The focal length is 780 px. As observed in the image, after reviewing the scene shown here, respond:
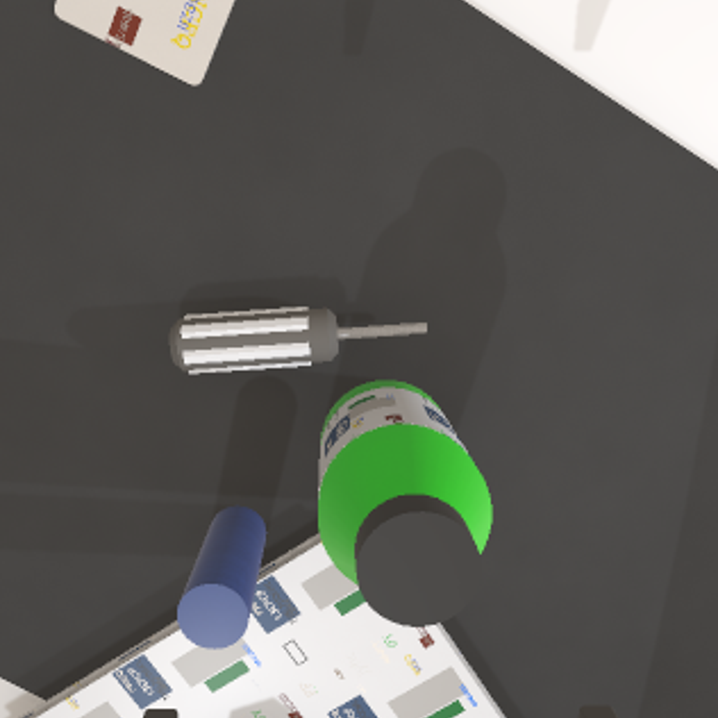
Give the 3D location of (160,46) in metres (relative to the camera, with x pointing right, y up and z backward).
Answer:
(-0.068, 0.105, -0.272)

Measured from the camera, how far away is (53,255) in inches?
11.11

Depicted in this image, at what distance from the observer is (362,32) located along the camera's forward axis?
275 millimetres

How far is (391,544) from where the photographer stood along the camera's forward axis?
18.2 centimetres

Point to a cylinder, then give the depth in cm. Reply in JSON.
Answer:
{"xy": [223, 580], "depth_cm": 23.4}

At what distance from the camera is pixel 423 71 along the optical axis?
0.278 metres

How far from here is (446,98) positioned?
0.280m

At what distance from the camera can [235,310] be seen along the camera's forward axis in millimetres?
288

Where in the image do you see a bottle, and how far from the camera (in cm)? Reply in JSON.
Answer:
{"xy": [401, 503], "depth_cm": 18.8}

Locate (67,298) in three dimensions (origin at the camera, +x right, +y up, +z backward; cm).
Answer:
(-10.8, 2.2, -28.5)

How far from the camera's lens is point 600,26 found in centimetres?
28.1

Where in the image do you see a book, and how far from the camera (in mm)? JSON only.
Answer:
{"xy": [289, 673], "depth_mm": 299}

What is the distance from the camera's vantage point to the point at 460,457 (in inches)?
8.41

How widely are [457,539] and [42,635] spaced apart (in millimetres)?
210

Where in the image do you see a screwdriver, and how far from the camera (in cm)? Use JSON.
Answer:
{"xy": [266, 339], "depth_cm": 27.0}
